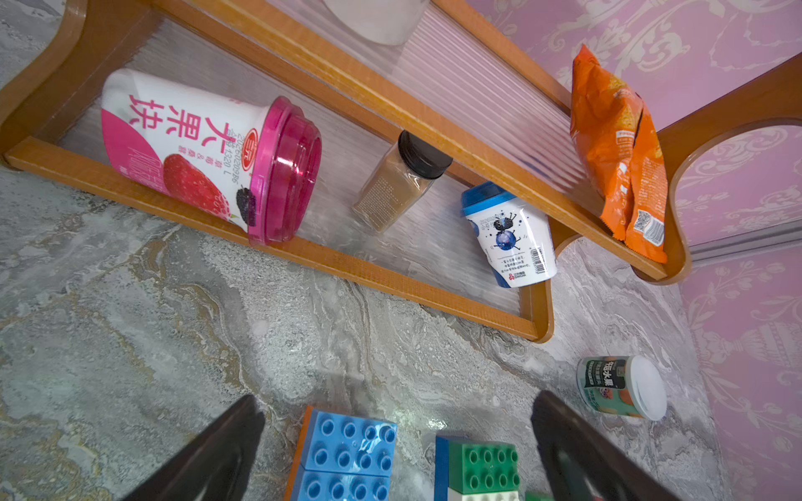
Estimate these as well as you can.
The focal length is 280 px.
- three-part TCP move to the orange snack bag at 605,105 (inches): right by 6.4, up by 3.2 and forward by 7.0
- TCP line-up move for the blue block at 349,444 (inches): left by 1.3 and down by 4.6
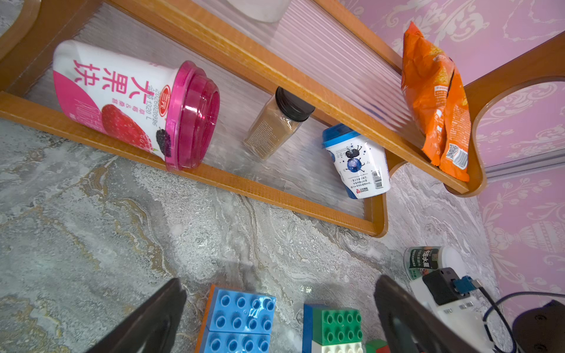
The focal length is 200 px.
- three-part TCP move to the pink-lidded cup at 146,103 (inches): left by 4.3, up by 2.5 and forward by 4.1
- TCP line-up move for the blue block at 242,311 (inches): left by 1.5 and down by 4.5
